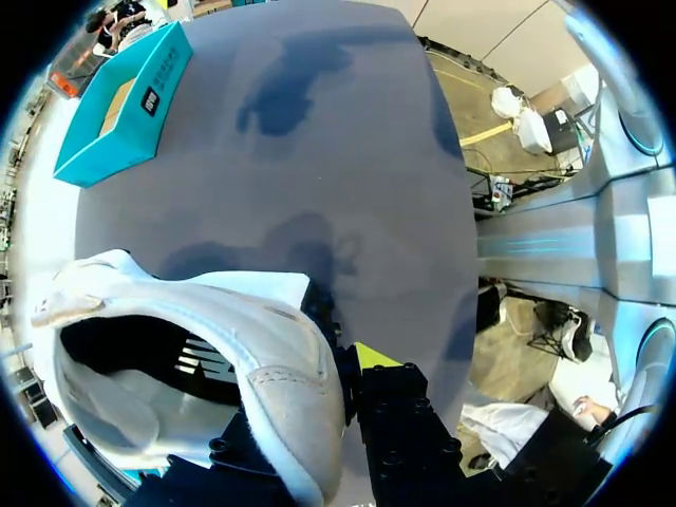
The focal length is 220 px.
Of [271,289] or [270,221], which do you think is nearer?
[271,289]

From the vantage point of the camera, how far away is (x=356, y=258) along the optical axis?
1.171 feet

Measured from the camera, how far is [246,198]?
1.097 ft

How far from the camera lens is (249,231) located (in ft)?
1.099

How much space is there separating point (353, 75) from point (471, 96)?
180.1 cm

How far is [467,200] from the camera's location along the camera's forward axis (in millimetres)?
387

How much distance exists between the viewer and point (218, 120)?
325 millimetres

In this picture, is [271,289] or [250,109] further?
[250,109]

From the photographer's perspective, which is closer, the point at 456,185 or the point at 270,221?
the point at 270,221

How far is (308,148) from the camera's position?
34.8 cm

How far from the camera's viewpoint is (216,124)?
32.4 centimetres

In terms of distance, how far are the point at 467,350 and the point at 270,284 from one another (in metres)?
0.450

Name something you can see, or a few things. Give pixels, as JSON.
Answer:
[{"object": "shoe", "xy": [191, 350]}]

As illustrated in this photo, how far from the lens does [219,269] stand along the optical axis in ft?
1.073

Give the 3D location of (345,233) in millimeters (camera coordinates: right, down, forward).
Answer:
(15, -39, 355)

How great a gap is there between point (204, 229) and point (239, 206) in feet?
0.238

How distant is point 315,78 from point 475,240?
1.537 ft

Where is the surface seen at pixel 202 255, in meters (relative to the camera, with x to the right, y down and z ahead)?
(-0.223, -0.006, 0.324)
